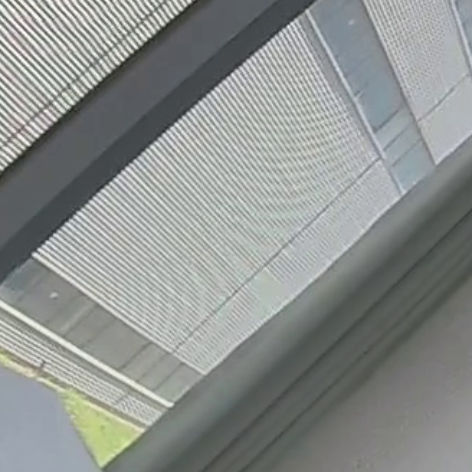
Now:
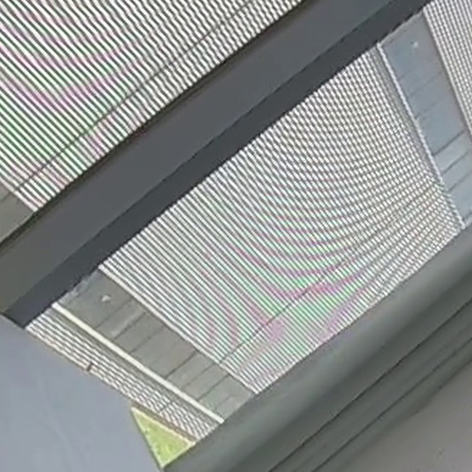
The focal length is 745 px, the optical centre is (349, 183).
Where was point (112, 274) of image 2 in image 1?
[53, 266]
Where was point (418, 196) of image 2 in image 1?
[359, 168]
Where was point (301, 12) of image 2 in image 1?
out of view
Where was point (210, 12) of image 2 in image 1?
out of view
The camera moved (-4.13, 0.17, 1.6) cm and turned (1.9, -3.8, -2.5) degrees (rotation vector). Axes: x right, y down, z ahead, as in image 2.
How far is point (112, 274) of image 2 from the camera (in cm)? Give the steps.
Match in image 1: (53, 266)
Lens distortion: too large to triangulate
Depth ~ 146.8 cm
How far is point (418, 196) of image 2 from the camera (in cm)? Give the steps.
Match in image 1: (359, 168)
Lens distortion: small
Corrected for the turn = (359, 168) rotated by (-1.9, 3.8, 2.5) degrees = (409, 194)
Shift in x = 409 - 418 = -9 px, too small to triangulate
Depth ~ 186.4 cm
